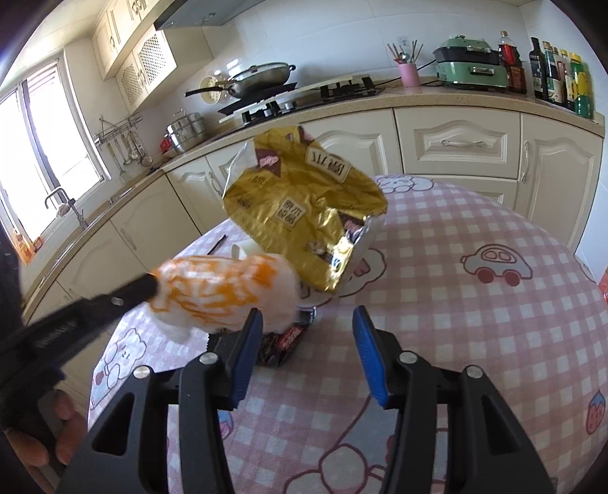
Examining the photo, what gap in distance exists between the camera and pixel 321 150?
6.64 inches

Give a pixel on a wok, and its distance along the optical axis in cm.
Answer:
(262, 76), 79.3 cm

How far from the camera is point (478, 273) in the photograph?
0.491 feet

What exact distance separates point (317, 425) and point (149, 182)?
4.435 feet

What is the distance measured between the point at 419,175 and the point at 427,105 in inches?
9.03

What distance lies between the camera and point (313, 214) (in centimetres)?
17.3

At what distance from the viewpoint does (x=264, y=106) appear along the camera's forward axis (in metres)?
0.932

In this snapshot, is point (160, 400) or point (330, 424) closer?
point (160, 400)

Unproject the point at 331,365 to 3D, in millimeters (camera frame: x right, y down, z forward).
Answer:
(17, 73, 142)

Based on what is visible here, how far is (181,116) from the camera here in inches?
46.83

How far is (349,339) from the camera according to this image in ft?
0.500

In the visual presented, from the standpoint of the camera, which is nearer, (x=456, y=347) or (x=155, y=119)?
(x=456, y=347)

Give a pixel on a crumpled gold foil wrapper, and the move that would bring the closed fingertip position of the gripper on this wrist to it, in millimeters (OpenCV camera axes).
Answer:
[304, 213], offset (-2, -67, 45)

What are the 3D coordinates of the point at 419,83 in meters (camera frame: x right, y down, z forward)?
(0.477, -0.721, 0.705)

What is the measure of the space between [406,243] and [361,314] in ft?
0.395

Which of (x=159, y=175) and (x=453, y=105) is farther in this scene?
(x=159, y=175)

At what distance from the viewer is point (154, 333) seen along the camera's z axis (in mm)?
214

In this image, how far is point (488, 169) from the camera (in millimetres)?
511

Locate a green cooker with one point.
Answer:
(471, 68)

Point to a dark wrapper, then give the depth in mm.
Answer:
(283, 342), 152 mm

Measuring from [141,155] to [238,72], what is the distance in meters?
0.980

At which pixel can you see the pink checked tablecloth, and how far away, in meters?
(475, 331), 0.120 meters
